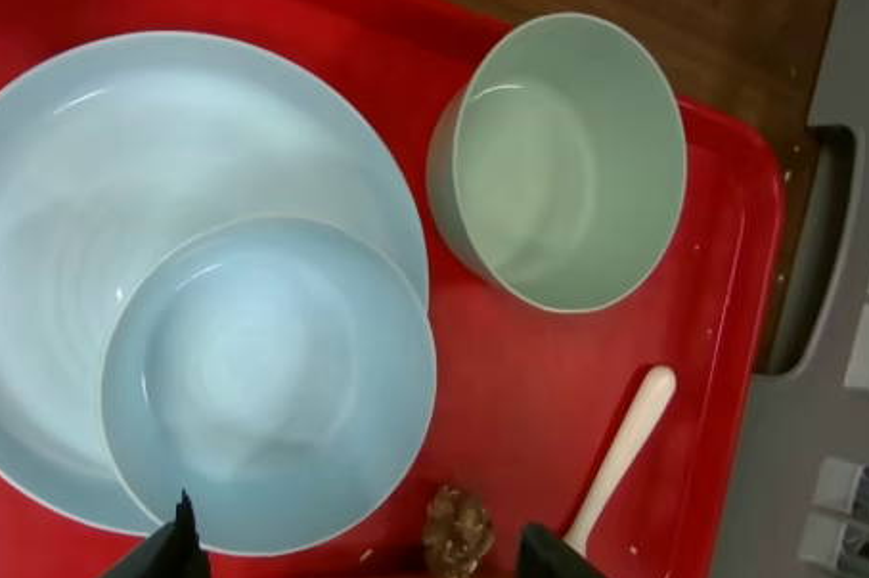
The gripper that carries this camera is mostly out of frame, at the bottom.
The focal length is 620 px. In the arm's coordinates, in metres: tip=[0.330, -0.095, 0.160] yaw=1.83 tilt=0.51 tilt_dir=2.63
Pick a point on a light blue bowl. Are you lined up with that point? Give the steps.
Light blue bowl: pixel (268, 381)
Where the gripper would land: (205, 378)
Offset right in the picture: about 0.026 m
Offset up in the picture: about -0.002 m
Picture right, in the arm's axes = (cos(yaw), sin(yaw)) = (cos(1.83), sin(1.83)) = (-0.256, 0.967)
Picture up, in the arm's axes = (-sin(yaw), cos(yaw)) = (-0.967, -0.256)
Move = offset right * picture right + offset up * picture up = 0.026 * (-0.256, 0.967) + (-0.002) * (-0.967, -0.256) = (-0.005, 0.026) m
Goal = tip + move = (0.330, -0.095) + (-0.005, 0.026) = (0.325, -0.069) m
Length of the move = sqrt((-0.005)^2 + 0.026^2) = 0.026 m
Lined up (within 0.02 m)? 0.026 >= 0.02, so no
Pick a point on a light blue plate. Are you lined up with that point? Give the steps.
Light blue plate: pixel (35, 238)
Where the gripper would land: (205, 378)
Offset right in the picture: about -0.060 m
Offset up in the picture: about 0.055 m
Picture right, in the arm's axes = (cos(yaw), sin(yaw)) = (cos(1.83), sin(1.83)) = (-0.256, 0.967)
Picture up, in the arm's axes = (-sin(yaw), cos(yaw)) = (-0.967, -0.256)
Move = offset right * picture right + offset up * picture up = -0.060 * (-0.256, 0.967) + 0.055 * (-0.967, -0.256) = (-0.038, -0.072) m
Goal = tip + move = (0.330, -0.095) + (-0.038, -0.072) = (0.292, -0.167) m
Length of the move = sqrt((-0.038)^2 + (-0.072)^2) = 0.081 m
Lined up (within 0.02 m)? 0.081 >= 0.02, so no
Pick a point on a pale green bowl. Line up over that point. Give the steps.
Pale green bowl: pixel (561, 163)
Where the gripper would land: (205, 378)
Offset right in the picture: about 0.174 m
Offset up in the picture: about 0.100 m
Picture right, in the arm's axes = (cos(yaw), sin(yaw)) = (cos(1.83), sin(1.83)) = (-0.256, 0.967)
Picture up, in the arm's axes = (-sin(yaw), cos(yaw)) = (-0.967, -0.256)
Move = offset right * picture right + offset up * picture up = 0.174 * (-0.256, 0.967) + 0.100 * (-0.967, -0.256) = (-0.141, 0.143) m
Goal = tip + move = (0.330, -0.095) + (-0.141, 0.143) = (0.189, 0.048) m
Length of the move = sqrt((-0.141)^2 + 0.143^2) = 0.201 m
Lined up before moving (within 0.02 m)? 0.201 >= 0.02, so no
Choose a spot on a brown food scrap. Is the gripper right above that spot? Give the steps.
Brown food scrap: pixel (460, 534)
Where the gripper would land: (205, 378)
Offset right in the picture: about 0.113 m
Offset up in the picture: about -0.077 m
Picture right, in the arm's axes = (cos(yaw), sin(yaw)) = (cos(1.83), sin(1.83)) = (-0.256, 0.967)
Picture up, in the arm's axes = (-sin(yaw), cos(yaw)) = (-0.967, -0.256)
Move = offset right * picture right + offset up * picture up = 0.113 * (-0.256, 0.967) + (-0.077) * (-0.967, -0.256) = (0.046, 0.129) m
Goal = tip + move = (0.330, -0.095) + (0.046, 0.129) = (0.376, 0.034) m
Length of the move = sqrt(0.046^2 + 0.129^2) = 0.137 m
Lined up (within 0.02 m)? 0.137 >= 0.02, so no
